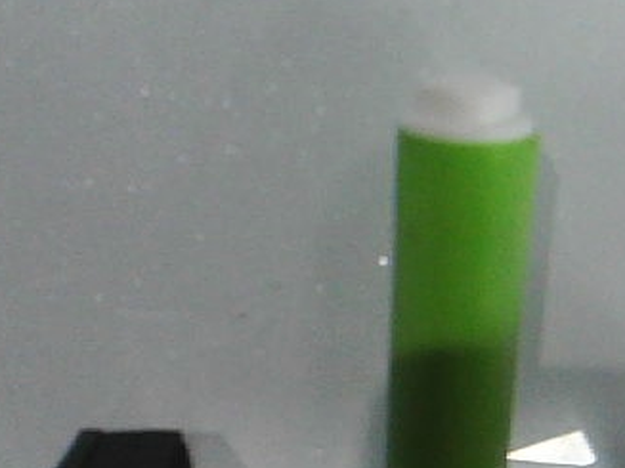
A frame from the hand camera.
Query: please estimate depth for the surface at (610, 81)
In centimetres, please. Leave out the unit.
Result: 10.8
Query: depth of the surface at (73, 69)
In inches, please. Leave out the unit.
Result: 4.4
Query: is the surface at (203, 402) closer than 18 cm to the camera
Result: yep
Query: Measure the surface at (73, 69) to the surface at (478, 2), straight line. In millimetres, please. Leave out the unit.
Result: 47
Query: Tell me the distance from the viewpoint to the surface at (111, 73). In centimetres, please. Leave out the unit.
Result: 11.3
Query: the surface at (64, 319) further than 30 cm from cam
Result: nope
